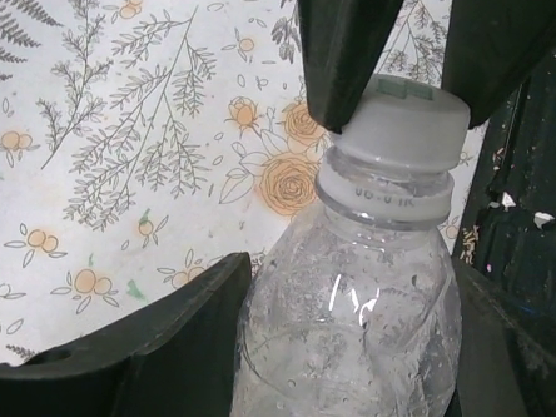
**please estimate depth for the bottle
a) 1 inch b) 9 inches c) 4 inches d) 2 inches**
c

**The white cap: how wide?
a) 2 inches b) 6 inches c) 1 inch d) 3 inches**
c

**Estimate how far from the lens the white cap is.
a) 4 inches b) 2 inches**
a

